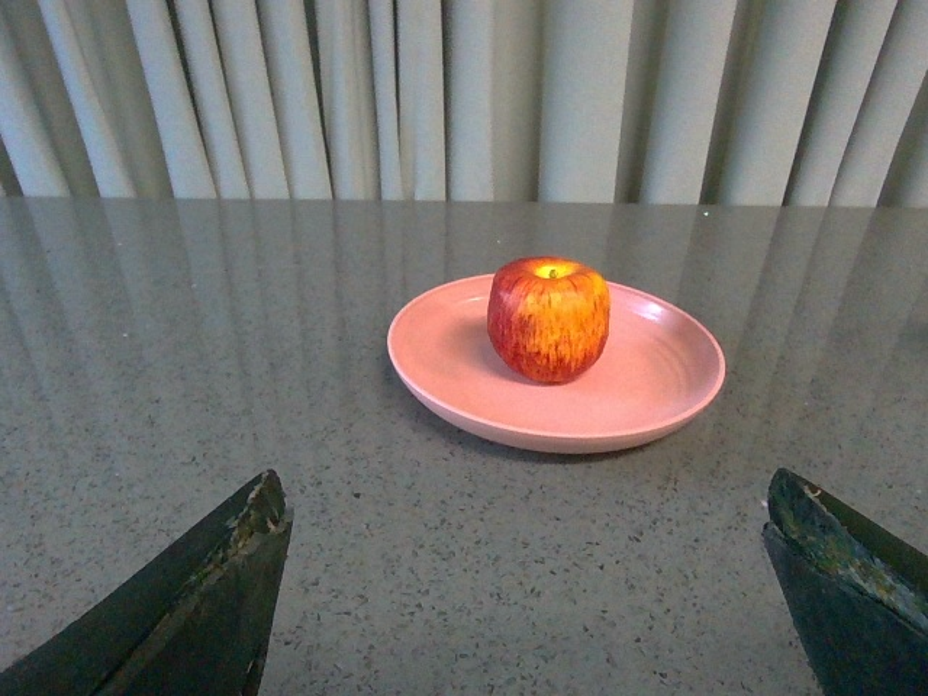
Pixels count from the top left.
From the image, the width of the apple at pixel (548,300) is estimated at 67 millimetres.
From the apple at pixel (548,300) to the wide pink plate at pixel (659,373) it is 92 millimetres.
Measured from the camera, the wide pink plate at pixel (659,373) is 348 millimetres away.
